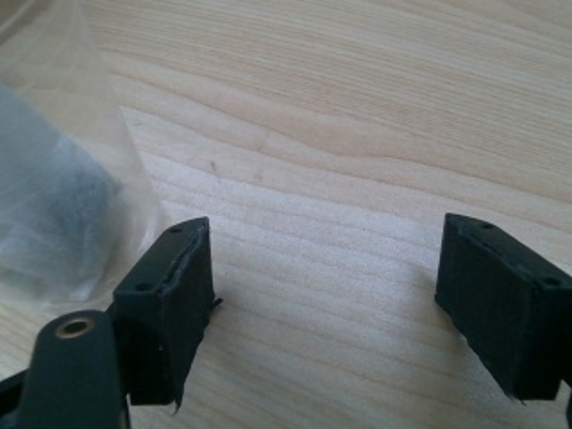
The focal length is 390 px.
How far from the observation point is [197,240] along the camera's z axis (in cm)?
8.4

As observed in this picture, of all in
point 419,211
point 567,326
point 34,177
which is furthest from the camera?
point 419,211

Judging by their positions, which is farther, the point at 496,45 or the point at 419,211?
the point at 496,45

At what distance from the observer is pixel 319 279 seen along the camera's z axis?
0.360 feet

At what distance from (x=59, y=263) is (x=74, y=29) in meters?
0.126

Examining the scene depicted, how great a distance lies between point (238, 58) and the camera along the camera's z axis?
0.161 m

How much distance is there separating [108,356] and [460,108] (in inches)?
5.47

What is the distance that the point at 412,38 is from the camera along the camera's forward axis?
164 mm

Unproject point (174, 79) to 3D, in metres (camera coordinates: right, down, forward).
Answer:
(-0.044, -0.054, 0.155)

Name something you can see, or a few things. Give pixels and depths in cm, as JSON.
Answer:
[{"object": "pale gauzy tea bag", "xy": [24, 204], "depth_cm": 8.7}]

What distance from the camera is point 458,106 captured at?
143 millimetres

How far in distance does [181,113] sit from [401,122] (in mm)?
81

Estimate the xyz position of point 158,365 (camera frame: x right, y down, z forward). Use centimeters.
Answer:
(-2.1, 2.5, 6.5)

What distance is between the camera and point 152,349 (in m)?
0.064

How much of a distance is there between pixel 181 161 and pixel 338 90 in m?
0.066

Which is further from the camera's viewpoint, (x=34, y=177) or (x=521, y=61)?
(x=521, y=61)

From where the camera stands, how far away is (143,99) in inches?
5.91

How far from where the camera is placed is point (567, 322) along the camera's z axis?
63 millimetres
